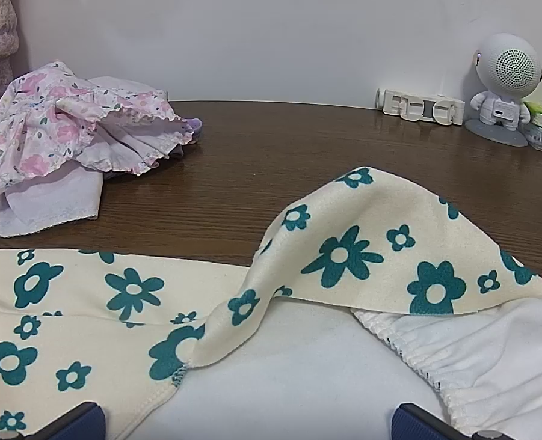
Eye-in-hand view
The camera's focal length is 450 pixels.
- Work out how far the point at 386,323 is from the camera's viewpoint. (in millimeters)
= 191
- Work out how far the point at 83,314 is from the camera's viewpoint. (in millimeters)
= 190
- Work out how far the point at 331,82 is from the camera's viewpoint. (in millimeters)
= 565
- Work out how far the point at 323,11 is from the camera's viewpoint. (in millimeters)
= 523
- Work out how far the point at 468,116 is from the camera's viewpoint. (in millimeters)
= 537
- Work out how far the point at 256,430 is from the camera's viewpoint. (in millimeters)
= 146
